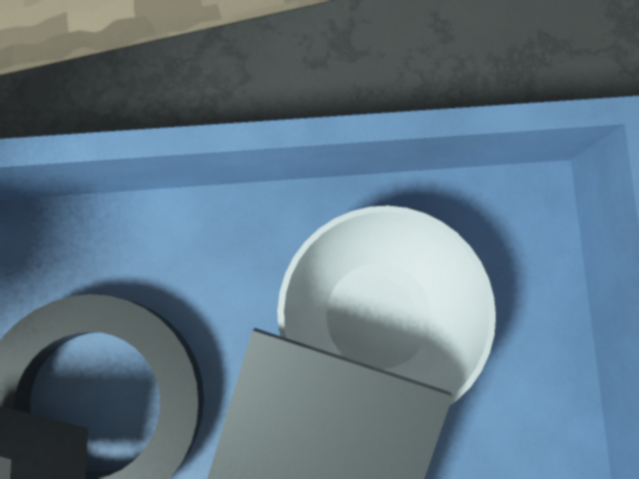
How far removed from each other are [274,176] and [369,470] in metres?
0.166

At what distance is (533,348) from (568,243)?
6.4 centimetres

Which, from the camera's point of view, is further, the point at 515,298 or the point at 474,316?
the point at 515,298

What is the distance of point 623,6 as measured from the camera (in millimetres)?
444

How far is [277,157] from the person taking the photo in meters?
0.367

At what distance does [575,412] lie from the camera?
407mm

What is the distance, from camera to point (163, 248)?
0.414 metres

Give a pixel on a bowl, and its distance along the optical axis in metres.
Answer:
(392,296), 0.409 metres

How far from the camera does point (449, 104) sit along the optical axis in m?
0.433

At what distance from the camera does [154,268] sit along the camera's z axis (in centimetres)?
41.2

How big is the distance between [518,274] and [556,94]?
113mm

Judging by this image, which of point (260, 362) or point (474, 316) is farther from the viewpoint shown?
point (474, 316)

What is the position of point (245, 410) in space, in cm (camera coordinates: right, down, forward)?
(-3.7, 8.5, 35.8)

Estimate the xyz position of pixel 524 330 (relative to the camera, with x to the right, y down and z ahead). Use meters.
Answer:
(0.117, 0.052, 0.413)

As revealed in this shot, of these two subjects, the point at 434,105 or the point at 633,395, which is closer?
the point at 633,395

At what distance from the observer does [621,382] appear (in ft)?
1.249

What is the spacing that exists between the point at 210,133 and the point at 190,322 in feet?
0.382

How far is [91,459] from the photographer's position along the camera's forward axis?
0.397 metres
